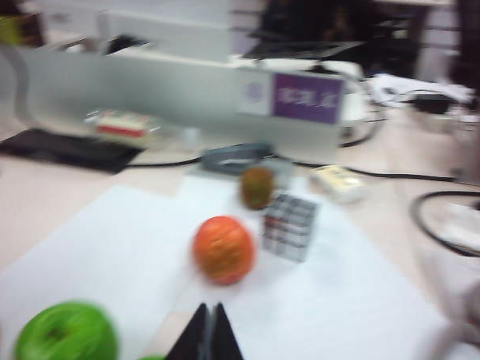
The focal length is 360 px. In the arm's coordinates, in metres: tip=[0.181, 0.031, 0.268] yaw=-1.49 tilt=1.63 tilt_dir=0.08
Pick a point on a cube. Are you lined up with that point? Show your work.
Cube: pixel (290, 215)
Going straight down, the gripper lands: below the picture
Error right in the picture ≈ 0.064 m
Error up in the picture ≈ 0.303 m
Picture right, in the arm's axes = (cos(yaw), sin(yaw)) = (cos(-1.49), sin(-1.49)) = (0.081, -0.997)
Picture up, in the arm's axes = (-sin(yaw), cos(yaw)) = (0.997, 0.081)
Move = error right × picture right + error up × picture up = 0.064 × (0.081, -0.997) + 0.303 × (0.997, 0.081) = (0.307, -0.039) m
New position = tip + move = (0.181, 0.031) + (0.307, -0.039) = (0.488, -0.008) m
Length of the move = √(0.307² + (-0.039)²) = 0.309 m
Lined up (within 0.02 m)? 0.309 ≥ 0.02, so no
